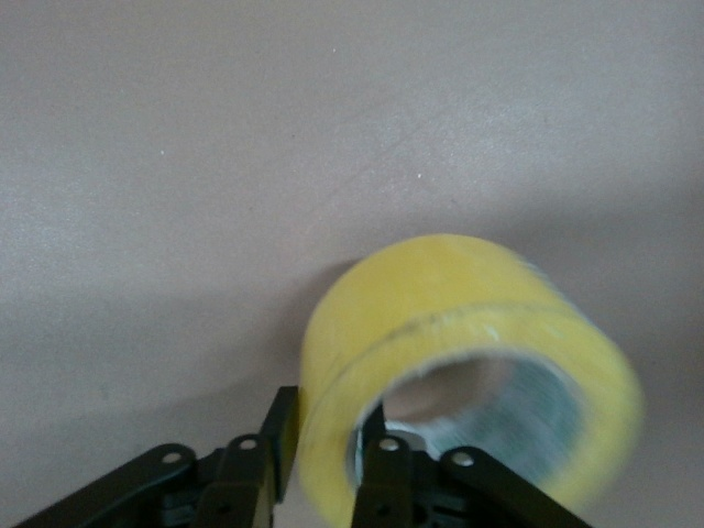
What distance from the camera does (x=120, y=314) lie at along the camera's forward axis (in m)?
0.189

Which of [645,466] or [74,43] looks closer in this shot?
[74,43]

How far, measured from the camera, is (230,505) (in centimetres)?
9.0

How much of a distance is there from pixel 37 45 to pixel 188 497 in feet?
0.618

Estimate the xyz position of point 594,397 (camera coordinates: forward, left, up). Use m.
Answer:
(0.139, -0.078, -0.042)

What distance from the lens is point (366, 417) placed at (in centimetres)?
13.7

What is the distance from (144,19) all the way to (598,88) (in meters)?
0.220

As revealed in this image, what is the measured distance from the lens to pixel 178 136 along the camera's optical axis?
0.187 metres

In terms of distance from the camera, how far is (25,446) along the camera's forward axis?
187 mm

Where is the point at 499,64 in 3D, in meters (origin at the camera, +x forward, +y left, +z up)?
(0.209, -0.071, 0.101)

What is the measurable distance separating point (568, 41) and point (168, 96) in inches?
7.69

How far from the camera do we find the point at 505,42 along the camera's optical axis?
0.684ft

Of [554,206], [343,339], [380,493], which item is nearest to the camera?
[380,493]

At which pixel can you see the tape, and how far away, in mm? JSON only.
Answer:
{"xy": [439, 307], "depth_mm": 129}

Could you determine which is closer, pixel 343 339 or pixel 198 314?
pixel 343 339

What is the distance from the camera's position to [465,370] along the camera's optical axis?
7.99 inches

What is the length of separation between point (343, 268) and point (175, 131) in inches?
3.81

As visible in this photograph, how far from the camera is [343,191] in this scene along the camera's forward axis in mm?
201
